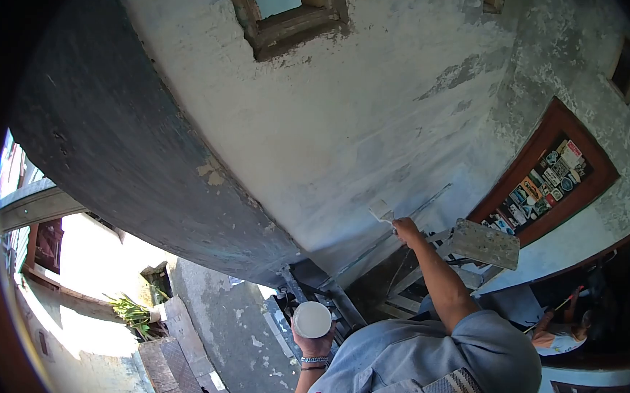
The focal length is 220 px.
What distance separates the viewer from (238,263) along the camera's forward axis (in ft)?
1.847

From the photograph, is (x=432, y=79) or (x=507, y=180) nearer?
(x=432, y=79)

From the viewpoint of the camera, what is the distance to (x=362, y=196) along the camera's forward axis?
741 mm

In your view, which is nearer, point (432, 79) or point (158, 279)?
point (432, 79)

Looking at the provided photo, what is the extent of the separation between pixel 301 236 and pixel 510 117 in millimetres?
1021

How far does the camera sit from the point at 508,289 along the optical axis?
1287 mm

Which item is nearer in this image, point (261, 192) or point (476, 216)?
point (261, 192)

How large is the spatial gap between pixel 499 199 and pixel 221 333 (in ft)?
8.720

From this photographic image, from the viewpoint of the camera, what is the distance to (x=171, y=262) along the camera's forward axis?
2.247 meters

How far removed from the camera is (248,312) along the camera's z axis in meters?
1.991

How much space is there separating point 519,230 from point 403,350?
3.930ft

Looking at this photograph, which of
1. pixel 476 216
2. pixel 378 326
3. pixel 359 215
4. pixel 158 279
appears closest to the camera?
pixel 378 326

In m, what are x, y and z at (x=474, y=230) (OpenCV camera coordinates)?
(0.593, 0.126, 0.671)

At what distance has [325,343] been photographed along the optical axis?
1.507 ft

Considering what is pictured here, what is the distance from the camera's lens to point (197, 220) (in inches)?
14.45

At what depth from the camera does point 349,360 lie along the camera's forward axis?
317 mm

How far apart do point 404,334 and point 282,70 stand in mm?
493

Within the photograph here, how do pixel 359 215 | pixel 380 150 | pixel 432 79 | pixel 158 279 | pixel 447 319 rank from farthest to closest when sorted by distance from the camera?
1. pixel 158 279
2. pixel 359 215
3. pixel 380 150
4. pixel 432 79
5. pixel 447 319

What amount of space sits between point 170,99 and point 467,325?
0.512 meters

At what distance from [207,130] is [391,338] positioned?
1.520 feet

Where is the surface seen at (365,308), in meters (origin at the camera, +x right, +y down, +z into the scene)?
(0.431, 1.003, 1.783)

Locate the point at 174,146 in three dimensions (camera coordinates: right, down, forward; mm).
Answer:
(-190, -67, 249)

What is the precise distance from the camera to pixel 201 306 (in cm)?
200.3
